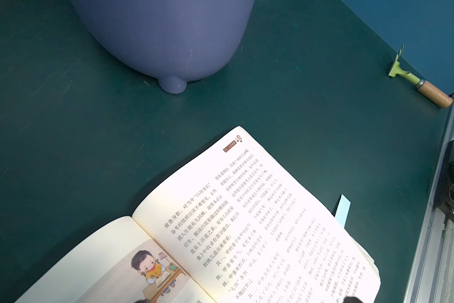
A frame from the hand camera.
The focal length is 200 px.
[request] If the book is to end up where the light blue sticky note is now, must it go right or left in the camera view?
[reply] Right.
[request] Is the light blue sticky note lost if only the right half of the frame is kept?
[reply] No.
